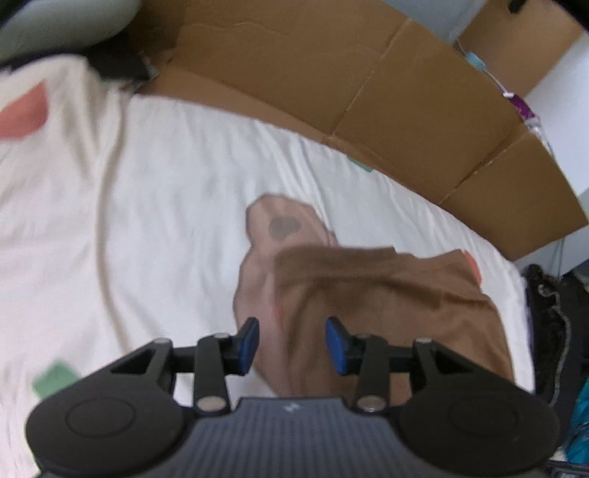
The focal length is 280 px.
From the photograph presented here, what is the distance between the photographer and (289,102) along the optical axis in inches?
13.27

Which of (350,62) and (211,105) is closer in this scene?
(350,62)

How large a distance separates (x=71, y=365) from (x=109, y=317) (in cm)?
4.7

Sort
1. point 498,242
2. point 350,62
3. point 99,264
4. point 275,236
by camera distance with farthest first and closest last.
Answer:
point 498,242 > point 350,62 > point 275,236 > point 99,264

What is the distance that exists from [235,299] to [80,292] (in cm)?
11.7

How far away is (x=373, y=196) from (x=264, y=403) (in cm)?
30.7

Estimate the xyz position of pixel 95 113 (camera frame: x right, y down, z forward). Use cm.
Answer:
(-21.2, -15.8, 20.4)

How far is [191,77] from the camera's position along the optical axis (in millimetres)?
328

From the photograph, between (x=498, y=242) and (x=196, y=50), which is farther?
(x=498, y=242)

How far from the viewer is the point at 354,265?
0.670 feet

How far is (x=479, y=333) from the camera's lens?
0.801ft

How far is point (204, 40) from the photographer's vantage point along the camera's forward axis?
0.276m

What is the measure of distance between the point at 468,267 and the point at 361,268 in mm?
188

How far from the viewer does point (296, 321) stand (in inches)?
7.16

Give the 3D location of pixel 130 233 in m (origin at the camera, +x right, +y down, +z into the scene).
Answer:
(-0.125, -0.020, 0.183)

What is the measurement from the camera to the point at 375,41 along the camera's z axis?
239mm

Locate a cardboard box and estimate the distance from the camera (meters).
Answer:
[387, 92], 0.287 meters

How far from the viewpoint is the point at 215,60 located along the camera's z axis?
0.302 m
